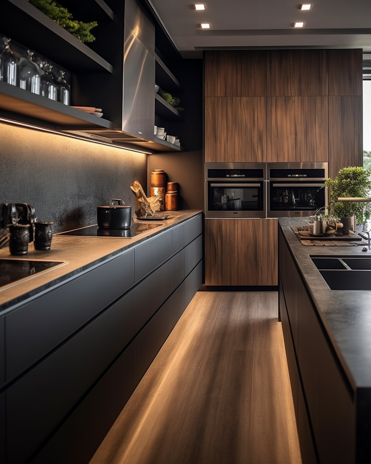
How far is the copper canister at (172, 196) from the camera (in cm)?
574.6
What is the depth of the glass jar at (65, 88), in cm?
297.1
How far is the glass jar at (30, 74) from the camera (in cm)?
244.1
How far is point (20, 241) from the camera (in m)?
2.176
